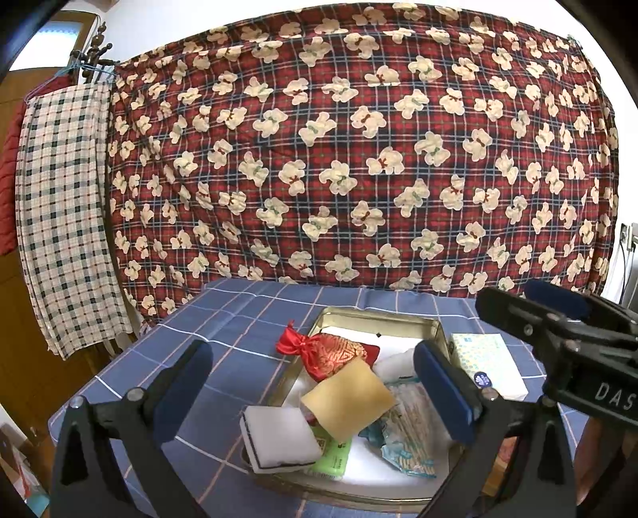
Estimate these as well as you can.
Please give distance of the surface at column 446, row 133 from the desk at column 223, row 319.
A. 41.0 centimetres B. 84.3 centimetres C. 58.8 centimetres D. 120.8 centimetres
C
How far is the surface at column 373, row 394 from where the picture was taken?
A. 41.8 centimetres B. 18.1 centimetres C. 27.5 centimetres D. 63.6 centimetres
B
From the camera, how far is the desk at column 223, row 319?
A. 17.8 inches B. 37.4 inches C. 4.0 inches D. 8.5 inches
A
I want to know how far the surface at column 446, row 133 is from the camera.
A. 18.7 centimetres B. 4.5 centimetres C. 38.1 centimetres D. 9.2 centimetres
C
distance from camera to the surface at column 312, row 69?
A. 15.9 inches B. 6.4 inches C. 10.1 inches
A
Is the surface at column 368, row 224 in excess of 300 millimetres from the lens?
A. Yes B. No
A
